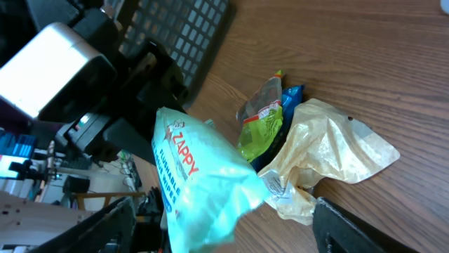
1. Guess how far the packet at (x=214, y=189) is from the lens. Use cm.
9.7
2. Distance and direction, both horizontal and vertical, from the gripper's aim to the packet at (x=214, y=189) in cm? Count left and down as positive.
0.3, -0.6
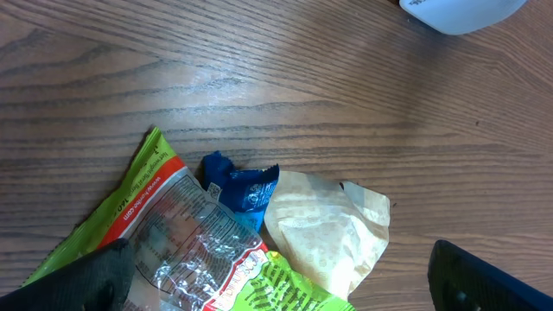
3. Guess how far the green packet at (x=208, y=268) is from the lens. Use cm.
16.2
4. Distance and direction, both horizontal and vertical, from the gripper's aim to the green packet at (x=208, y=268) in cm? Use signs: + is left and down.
3.9, 5.7
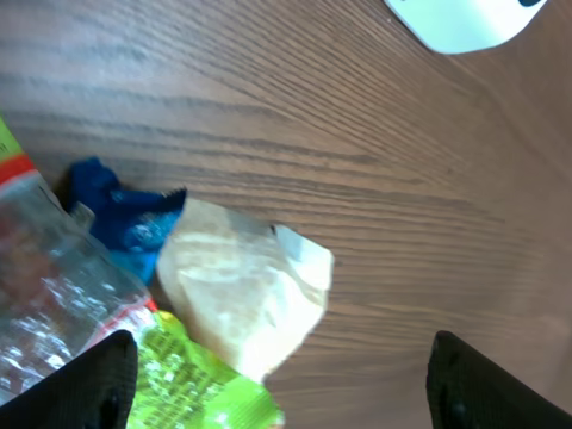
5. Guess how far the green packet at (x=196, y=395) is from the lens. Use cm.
17.0
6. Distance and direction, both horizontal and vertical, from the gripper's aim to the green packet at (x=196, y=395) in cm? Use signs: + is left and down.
3.5, 7.4
